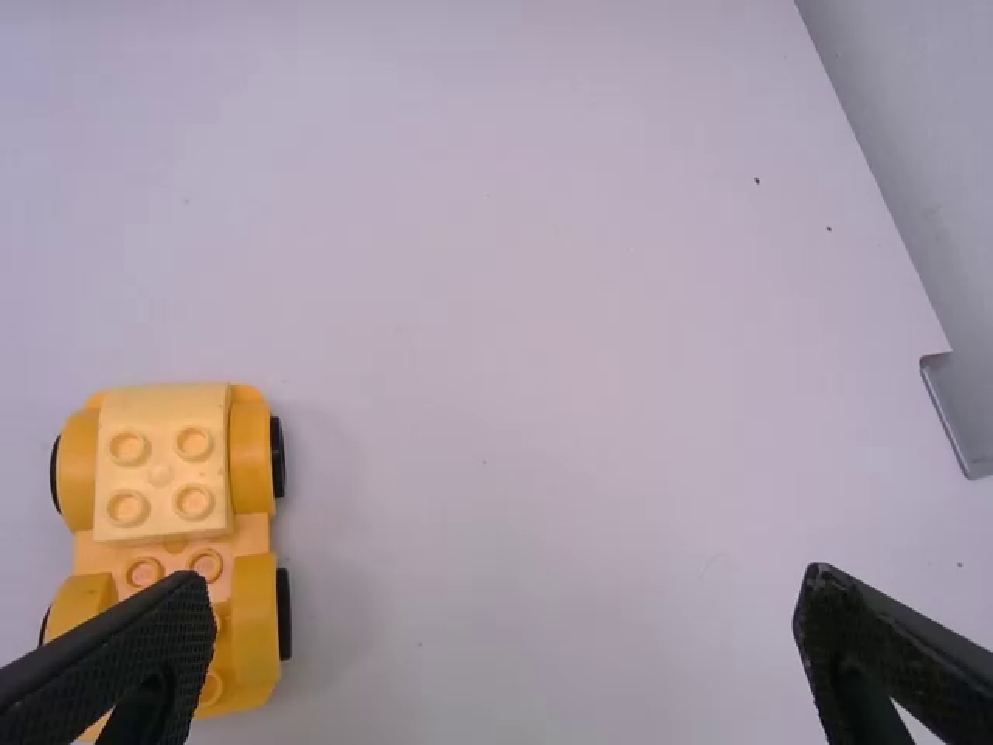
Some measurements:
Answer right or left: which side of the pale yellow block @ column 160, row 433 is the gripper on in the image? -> Right
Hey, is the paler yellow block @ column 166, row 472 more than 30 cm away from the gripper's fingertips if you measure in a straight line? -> No
